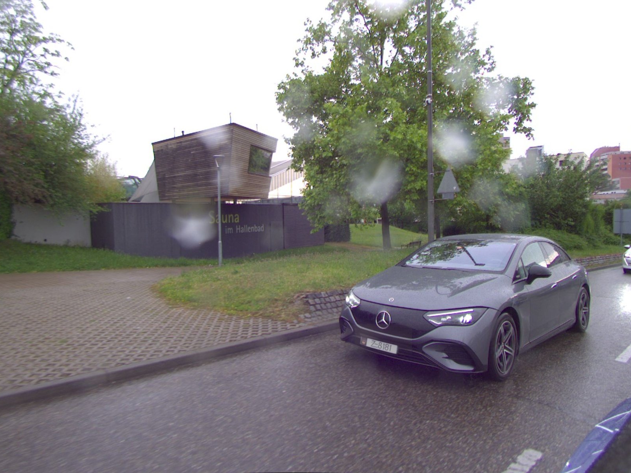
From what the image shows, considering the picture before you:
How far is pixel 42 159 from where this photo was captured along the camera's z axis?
1595 centimetres

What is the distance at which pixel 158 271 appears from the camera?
14199 mm

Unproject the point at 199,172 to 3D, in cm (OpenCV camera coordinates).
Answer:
(-654, -347, 2166)

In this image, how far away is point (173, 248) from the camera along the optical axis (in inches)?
819

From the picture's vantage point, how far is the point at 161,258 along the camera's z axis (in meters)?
17.2

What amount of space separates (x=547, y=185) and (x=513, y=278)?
19589 millimetres

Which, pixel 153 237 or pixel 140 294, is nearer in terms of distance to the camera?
pixel 140 294

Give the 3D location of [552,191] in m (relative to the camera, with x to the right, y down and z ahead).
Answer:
(12.87, -2.37, 22.01)

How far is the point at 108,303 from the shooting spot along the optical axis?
732cm

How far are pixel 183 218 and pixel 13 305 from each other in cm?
1469

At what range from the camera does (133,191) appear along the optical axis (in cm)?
2385

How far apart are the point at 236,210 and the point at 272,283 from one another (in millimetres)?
17468

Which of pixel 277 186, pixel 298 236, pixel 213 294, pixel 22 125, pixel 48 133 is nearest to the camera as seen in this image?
pixel 213 294

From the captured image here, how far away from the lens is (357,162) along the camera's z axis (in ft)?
55.1

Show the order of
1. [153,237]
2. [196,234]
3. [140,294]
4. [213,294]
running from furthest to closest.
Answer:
[196,234] → [153,237] → [140,294] → [213,294]

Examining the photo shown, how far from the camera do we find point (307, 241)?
1213 inches

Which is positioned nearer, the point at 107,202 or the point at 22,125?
the point at 22,125

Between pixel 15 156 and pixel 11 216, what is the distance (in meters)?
3.42

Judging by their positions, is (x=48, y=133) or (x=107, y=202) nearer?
(x=48, y=133)

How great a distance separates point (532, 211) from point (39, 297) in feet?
76.8

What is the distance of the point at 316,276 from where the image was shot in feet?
26.7

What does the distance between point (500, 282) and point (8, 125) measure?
15.8 m

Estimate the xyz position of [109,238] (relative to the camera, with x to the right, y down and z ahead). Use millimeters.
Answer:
(-10004, 92, 18441)
